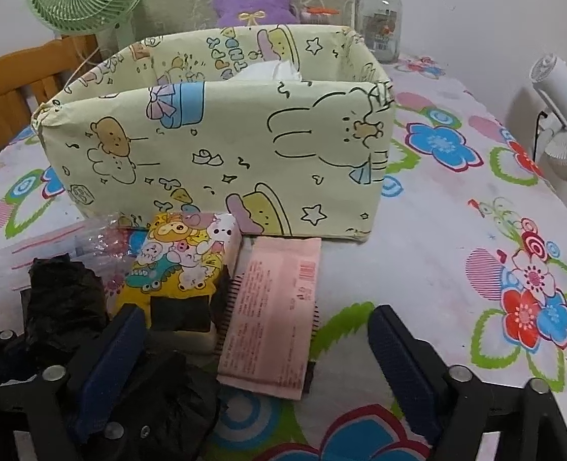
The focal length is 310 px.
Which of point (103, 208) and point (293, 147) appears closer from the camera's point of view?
point (293, 147)

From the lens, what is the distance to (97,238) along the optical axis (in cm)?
16.3

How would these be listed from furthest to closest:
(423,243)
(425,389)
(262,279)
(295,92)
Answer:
(423,243) → (262,279) → (295,92) → (425,389)

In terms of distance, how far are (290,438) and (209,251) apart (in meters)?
0.097

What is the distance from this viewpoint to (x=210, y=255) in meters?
0.151

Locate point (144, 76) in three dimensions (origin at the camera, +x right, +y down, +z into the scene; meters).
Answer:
(-0.122, -0.138, 0.236)

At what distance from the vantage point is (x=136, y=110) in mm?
123

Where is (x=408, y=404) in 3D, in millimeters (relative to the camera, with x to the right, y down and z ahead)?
(38, 52, 77)

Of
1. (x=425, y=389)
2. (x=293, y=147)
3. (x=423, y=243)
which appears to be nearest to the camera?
(x=425, y=389)

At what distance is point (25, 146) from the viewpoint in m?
0.313

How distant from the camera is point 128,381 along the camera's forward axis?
8.8 cm

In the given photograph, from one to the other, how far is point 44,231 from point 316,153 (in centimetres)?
22.0

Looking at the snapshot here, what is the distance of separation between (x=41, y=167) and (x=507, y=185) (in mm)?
475

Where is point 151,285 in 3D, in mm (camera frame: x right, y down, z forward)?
(-63, 26, 138)

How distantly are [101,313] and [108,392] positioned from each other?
1.83 inches

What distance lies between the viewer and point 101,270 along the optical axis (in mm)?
164

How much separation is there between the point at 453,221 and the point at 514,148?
0.180 m

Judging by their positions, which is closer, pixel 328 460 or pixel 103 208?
pixel 328 460

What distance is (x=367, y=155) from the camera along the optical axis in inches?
5.45

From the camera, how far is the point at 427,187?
0.221 meters

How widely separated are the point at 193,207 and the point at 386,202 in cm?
12.8

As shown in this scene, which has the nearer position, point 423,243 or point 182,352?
point 182,352

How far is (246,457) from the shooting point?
0.106 meters
